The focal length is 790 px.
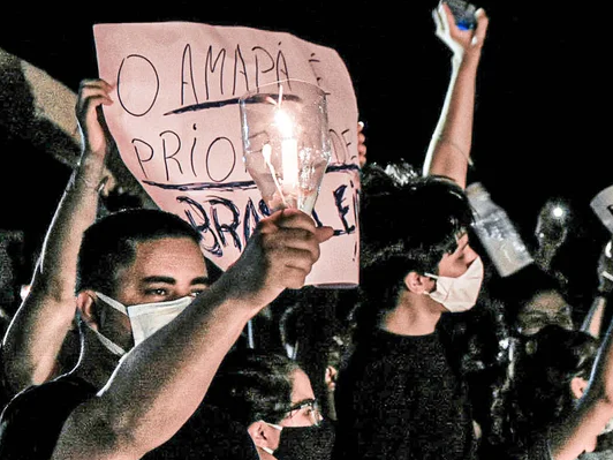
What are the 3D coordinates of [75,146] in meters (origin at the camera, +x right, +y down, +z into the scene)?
(-0.83, -0.30, 2.85)

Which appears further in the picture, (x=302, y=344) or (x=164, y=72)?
(x=302, y=344)

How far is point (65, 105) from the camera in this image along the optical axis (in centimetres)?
274

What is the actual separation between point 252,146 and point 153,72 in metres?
1.20

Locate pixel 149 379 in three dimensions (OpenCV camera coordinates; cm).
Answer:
(-25, 24, 128)

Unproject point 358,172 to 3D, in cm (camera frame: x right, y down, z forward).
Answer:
(19, -20, 278)

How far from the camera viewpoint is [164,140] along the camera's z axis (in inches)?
95.3

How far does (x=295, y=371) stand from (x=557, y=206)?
3343 mm

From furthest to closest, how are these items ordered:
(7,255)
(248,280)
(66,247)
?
(7,255)
(66,247)
(248,280)

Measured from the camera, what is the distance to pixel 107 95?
91.4 inches

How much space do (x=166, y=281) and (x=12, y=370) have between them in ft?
2.60

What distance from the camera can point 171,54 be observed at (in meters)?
2.50

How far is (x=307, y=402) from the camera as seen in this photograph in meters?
3.08

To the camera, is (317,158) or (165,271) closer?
(317,158)

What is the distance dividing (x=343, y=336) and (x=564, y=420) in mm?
1281

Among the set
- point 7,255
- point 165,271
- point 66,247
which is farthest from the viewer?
point 7,255

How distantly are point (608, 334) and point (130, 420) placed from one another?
7.33 ft

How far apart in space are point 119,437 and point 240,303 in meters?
0.32

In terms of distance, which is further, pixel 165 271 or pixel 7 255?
pixel 7 255

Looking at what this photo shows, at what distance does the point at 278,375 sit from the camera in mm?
2982

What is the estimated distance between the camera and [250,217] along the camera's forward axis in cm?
246

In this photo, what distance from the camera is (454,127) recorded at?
313 centimetres

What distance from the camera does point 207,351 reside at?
126cm
